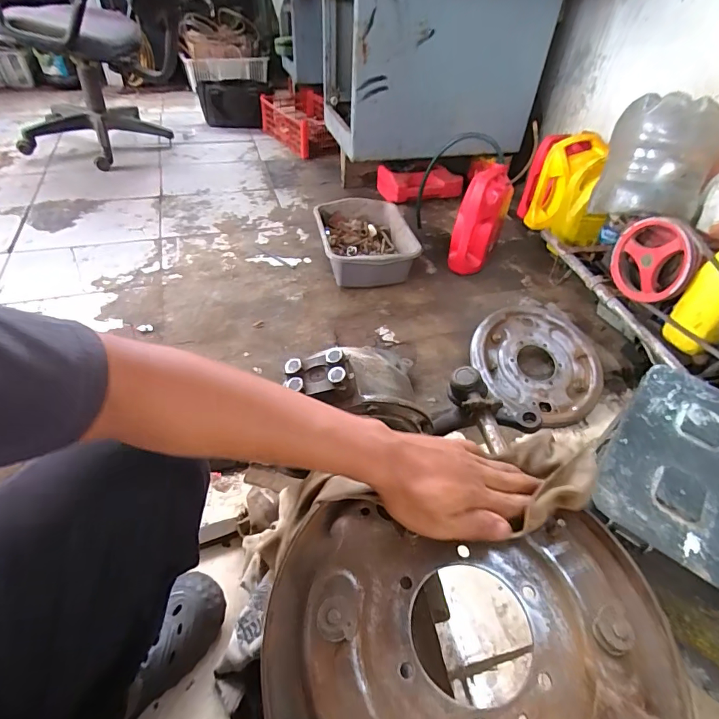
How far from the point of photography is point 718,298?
32.51 inches

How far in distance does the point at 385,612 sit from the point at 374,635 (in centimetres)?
1.8

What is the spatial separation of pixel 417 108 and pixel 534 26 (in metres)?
0.342

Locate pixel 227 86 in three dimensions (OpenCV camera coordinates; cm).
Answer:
(-51.0, -105.8, 167.0)

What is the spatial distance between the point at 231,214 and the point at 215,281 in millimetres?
318

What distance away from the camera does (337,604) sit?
1.045 ft

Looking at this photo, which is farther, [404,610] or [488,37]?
[488,37]

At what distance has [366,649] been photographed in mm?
319

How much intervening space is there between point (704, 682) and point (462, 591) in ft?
1.080

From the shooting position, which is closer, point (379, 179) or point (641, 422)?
point (641, 422)

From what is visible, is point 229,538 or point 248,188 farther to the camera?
point 248,188

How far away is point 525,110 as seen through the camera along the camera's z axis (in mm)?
1278

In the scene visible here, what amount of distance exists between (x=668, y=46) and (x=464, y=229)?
613mm

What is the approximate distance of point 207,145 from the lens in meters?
1.642

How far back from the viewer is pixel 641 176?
0.957 meters

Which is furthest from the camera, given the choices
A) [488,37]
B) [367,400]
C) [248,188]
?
[248,188]

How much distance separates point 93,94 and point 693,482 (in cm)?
185.8

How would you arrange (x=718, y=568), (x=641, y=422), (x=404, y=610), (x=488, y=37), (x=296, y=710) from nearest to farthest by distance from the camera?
(x=296, y=710), (x=404, y=610), (x=718, y=568), (x=641, y=422), (x=488, y=37)

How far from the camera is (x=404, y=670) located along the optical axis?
1.023ft

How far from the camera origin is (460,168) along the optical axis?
1424mm

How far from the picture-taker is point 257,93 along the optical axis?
5.475 feet

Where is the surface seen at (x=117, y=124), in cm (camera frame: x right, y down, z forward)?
(-85.3, -83.0, 153.0)

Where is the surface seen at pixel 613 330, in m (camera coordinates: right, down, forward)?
(0.645, -0.074, 1.093)
